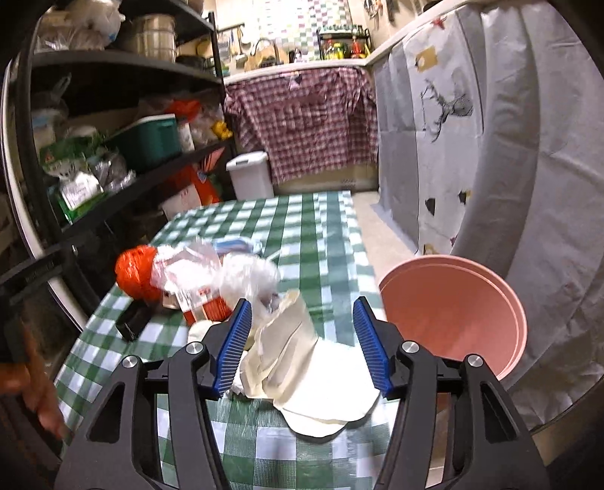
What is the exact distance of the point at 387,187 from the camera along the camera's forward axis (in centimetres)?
108.1

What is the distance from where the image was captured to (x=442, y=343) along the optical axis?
392mm

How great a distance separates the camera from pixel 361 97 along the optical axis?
1.045 metres

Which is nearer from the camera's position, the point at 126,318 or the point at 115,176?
the point at 126,318

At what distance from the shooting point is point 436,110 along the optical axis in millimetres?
460

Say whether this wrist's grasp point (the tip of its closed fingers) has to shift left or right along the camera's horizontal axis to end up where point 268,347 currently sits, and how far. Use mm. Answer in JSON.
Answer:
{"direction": "left", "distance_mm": 25}

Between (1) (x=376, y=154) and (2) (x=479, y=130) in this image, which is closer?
(2) (x=479, y=130)

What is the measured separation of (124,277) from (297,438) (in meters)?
0.284

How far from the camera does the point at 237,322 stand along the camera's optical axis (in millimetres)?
97

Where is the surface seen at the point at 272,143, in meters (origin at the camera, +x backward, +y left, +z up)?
(-1.189, 0.162, 0.574)

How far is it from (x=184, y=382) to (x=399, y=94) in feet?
3.027

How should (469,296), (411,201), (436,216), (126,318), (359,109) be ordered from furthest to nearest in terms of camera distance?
(359,109) → (411,201) → (436,216) → (469,296) → (126,318)

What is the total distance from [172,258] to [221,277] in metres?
0.058

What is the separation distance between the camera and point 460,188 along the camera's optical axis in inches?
18.61

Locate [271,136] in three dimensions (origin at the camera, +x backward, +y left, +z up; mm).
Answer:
(-1175, 168, 616)

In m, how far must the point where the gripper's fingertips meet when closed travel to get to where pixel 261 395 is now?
0.094

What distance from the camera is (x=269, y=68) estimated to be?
98.3cm

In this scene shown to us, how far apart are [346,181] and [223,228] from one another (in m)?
1.067

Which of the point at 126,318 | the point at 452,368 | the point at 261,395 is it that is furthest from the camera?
the point at 126,318

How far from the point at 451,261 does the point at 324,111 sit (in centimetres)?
109.0

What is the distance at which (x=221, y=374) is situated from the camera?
6.8 cm

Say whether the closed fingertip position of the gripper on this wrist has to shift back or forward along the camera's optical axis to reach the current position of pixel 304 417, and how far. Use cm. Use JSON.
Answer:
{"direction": "forward", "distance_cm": 1.9}

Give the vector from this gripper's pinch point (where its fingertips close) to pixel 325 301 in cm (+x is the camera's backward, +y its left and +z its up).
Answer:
(-14.0, -2.7, -2.8)

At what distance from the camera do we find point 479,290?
311 millimetres

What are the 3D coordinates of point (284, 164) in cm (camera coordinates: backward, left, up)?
(-124.2, 10.0, 46.5)

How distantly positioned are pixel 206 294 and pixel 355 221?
0.305 meters

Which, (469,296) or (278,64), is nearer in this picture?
(469,296)
